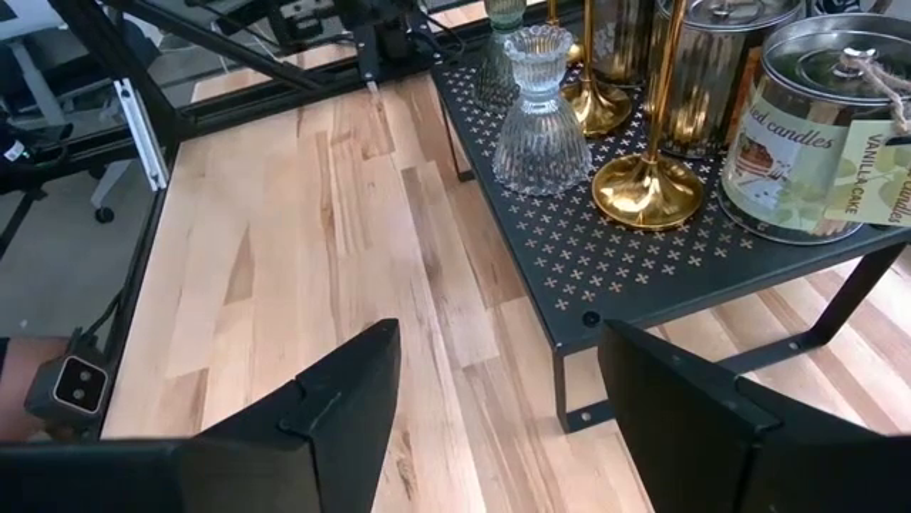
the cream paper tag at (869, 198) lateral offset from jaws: 17.2 cm right
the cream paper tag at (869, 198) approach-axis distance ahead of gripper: 10.7 cm
